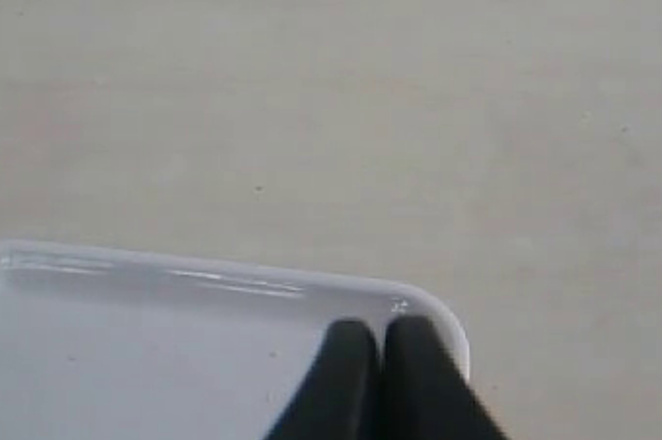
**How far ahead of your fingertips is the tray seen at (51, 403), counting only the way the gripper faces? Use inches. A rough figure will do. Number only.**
6

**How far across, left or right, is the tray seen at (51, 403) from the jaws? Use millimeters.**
106 to the left

